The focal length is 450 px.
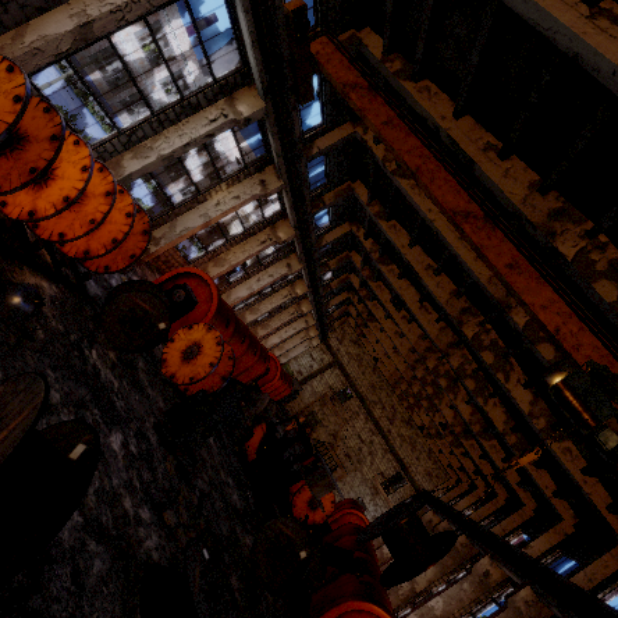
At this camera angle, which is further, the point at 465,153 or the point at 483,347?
the point at 483,347

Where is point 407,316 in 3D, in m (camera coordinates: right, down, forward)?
(6.16, 0.34, 29.03)

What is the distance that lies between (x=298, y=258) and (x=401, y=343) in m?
11.7

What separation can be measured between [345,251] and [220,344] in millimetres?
18966

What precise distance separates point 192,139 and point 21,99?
7.00 meters

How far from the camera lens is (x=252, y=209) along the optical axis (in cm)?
5716

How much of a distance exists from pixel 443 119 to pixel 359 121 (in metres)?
6.00

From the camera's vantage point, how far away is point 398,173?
16.6m

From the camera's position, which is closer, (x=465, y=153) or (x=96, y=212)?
(x=96, y=212)

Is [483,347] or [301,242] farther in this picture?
[301,242]

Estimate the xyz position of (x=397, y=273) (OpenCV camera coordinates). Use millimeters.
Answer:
(4860, -2087, 25108)

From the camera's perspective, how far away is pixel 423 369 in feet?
107

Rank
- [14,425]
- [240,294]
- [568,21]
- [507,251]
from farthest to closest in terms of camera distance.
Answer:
[240,294], [507,251], [568,21], [14,425]

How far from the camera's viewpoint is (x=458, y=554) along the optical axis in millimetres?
25596

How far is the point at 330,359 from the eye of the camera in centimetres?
4694

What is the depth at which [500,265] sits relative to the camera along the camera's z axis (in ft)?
32.0

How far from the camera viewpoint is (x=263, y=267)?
25381 mm

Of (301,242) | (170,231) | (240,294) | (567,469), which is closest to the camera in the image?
(170,231)

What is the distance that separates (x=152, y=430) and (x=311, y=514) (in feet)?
41.8

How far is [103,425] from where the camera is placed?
7.92m

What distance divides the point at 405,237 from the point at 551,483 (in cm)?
1295

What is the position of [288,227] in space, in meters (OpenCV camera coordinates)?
(-1.02, -4.03, 21.37)

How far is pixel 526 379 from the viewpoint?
18.9m
